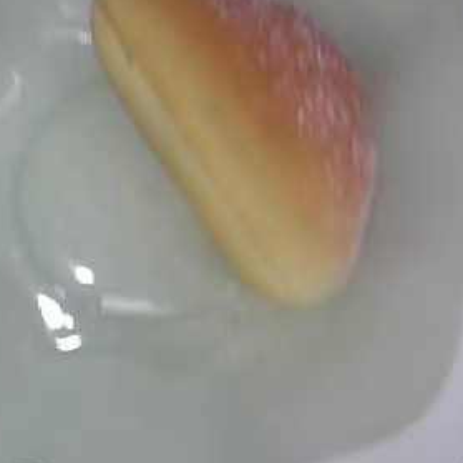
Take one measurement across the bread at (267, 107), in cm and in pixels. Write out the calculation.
True size ~ 6.0 cm
Edges: (170, 172), (343, 58)
Apparent size = sqrt((343 - 170)**2 + (172 - 58)**2) = 207 px
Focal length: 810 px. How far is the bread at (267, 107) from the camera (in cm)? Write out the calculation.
Distance = focal length * true size / apparent size = 810 * 6.0 / 207 = 23.5 cm
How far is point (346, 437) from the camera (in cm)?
28.4
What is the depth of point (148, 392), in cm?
28.2
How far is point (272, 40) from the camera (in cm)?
22.4
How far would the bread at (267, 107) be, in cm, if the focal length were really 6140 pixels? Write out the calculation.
Distance = focal length * true size / apparent size = 6140 * 6.0 / 207 = 178.0 cm
